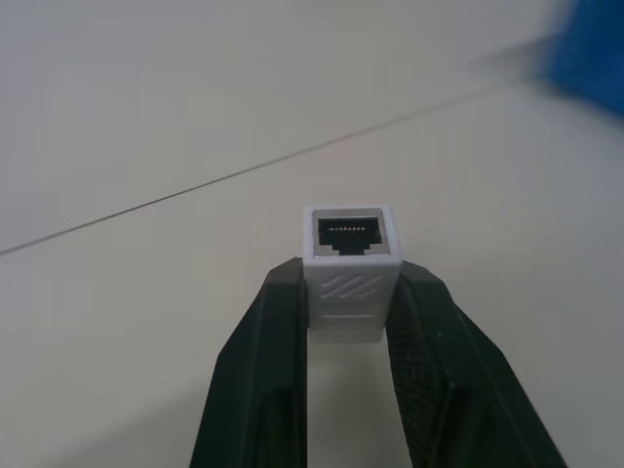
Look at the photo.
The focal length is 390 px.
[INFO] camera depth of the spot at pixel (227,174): 19.4 cm.
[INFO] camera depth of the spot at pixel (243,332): 6.9 cm.
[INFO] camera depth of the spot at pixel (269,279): 8.1 cm.
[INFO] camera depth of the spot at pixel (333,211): 9.1 cm.
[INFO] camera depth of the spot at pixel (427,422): 6.4 cm.
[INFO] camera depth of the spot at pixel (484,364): 6.2 cm.
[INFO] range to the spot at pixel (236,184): 18.8 cm.
